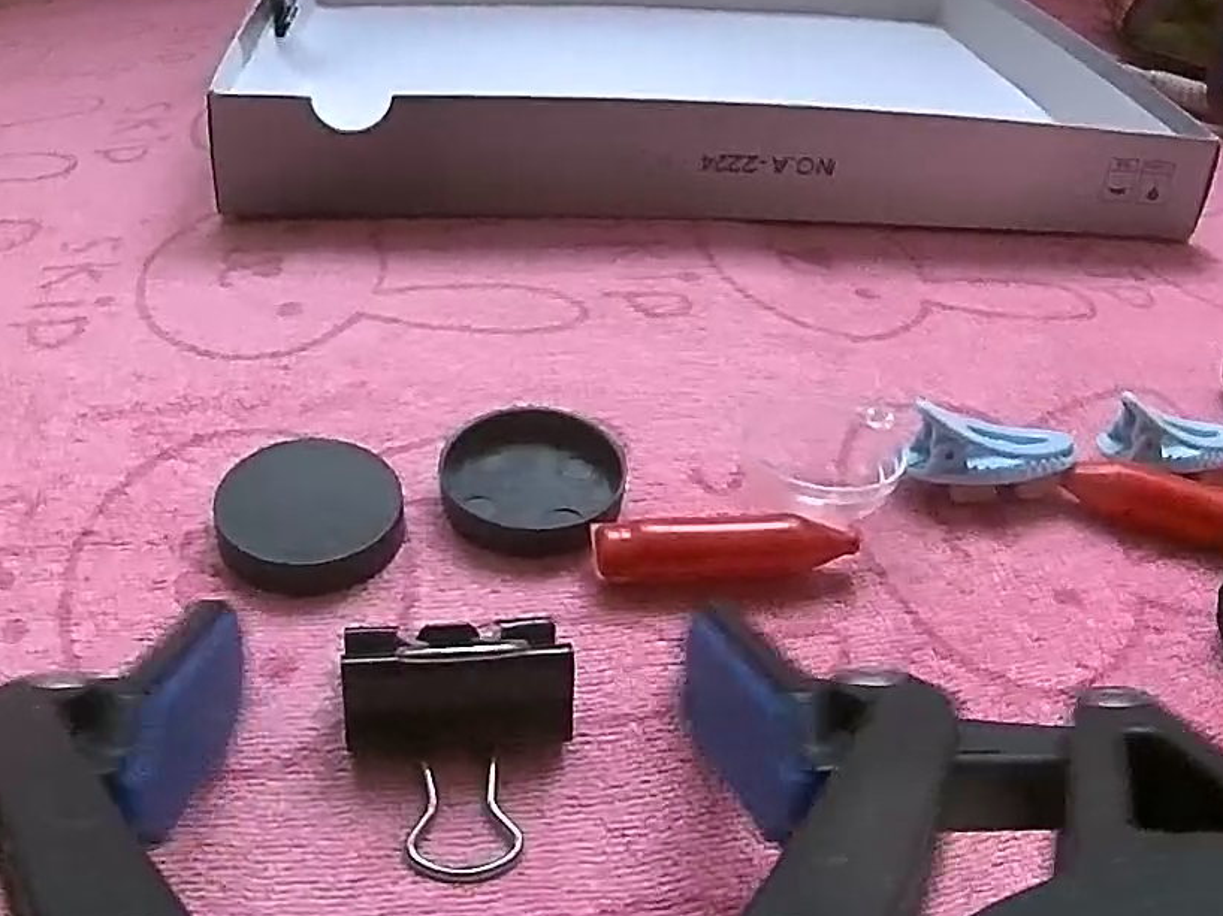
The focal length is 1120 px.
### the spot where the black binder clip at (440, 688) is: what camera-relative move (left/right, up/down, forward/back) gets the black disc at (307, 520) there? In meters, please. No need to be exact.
Right by 0.02 metres; down by 0.02 metres; back by 0.04 metres

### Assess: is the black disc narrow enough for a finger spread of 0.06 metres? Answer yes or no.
Yes

